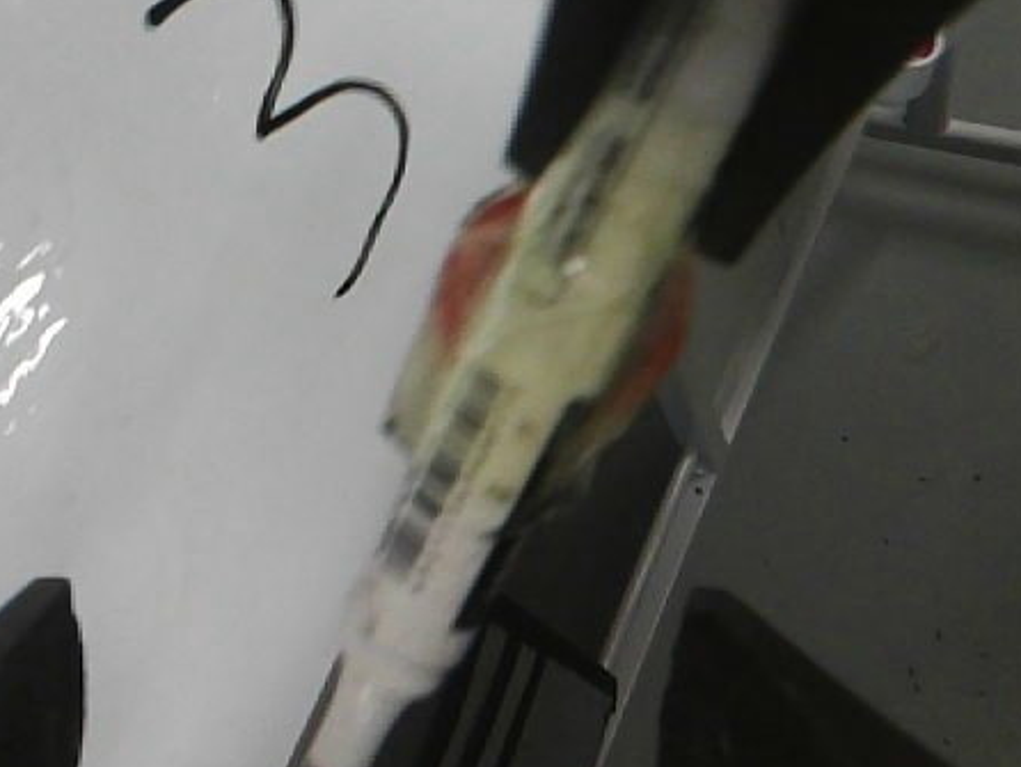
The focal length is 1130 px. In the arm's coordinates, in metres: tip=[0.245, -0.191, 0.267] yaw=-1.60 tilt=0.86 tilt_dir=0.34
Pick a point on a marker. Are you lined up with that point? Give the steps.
Marker: pixel (550, 291)
Going straight down, the gripper lands at: (392, 673)
Offset right in the picture ~ 0.023 m
Offset up in the picture ~ 0.034 m
Picture right, in the arm's axes = (cos(yaw), sin(yaw)) = (cos(-1.60), sin(-1.60)) = (-0.029, -1.000)
Picture up, in the arm's axes = (-sin(yaw), cos(yaw)) = (1.000, -0.029)
Move = offset right * picture right + offset up * picture up = 0.023 * (-0.029, -1.000) + 0.034 * (1.000, -0.029) = (0.033, -0.024) m
New position = tip + move = (0.245, -0.191) + (0.033, -0.024) = (0.278, -0.215) m
Length of the move = sqrt(0.033**2 + (-0.024)**2) = 0.041 m
Lined up (within 0.02 m)? 0.041 >= 0.02, so no
